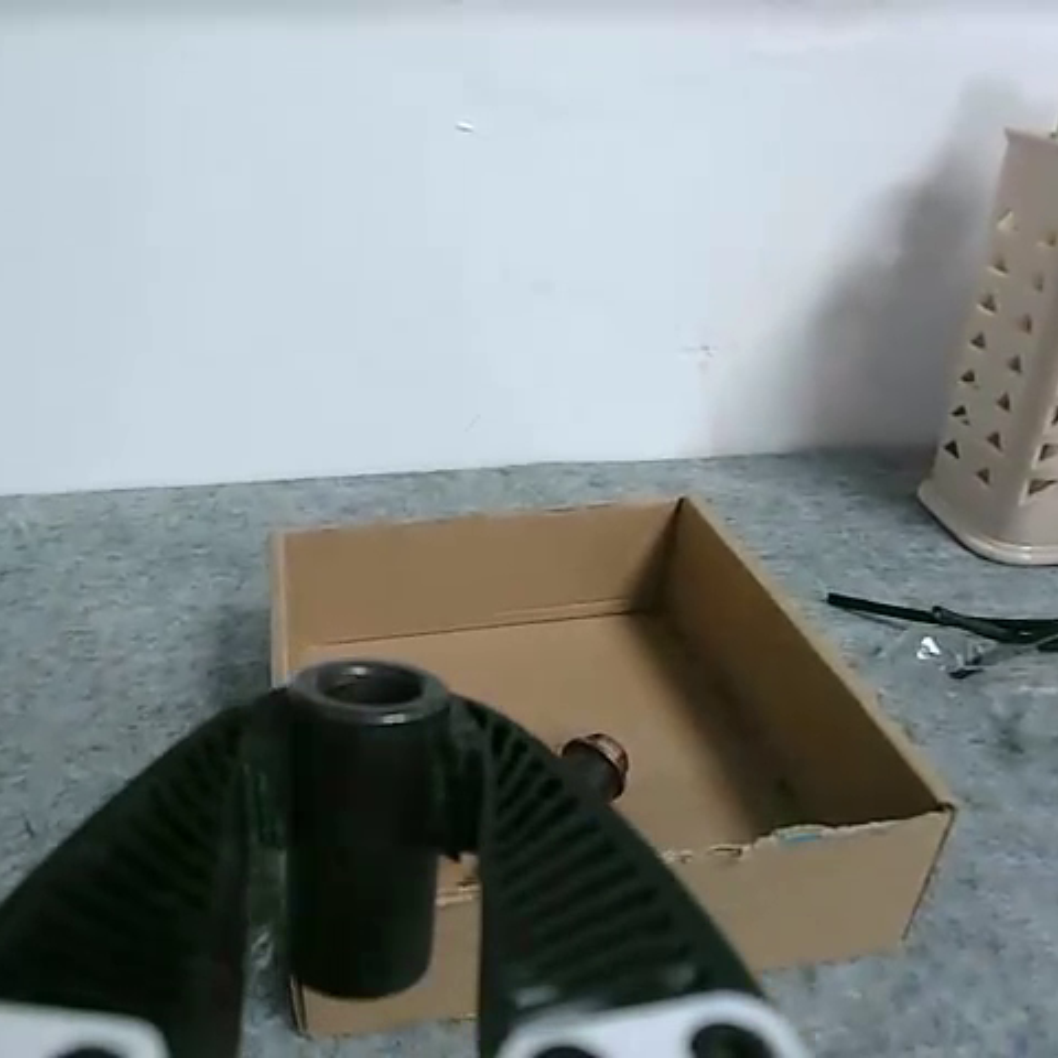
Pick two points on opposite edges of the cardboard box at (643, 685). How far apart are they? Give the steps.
Actual span ≈ 18.7 cm
Edge pixels: (377, 525), (936, 861)
Apparent span = √((936 − 377)² + (861 − 525)²) = 652 px
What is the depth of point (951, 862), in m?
0.277
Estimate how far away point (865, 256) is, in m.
0.451
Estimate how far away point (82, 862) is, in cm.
9.2
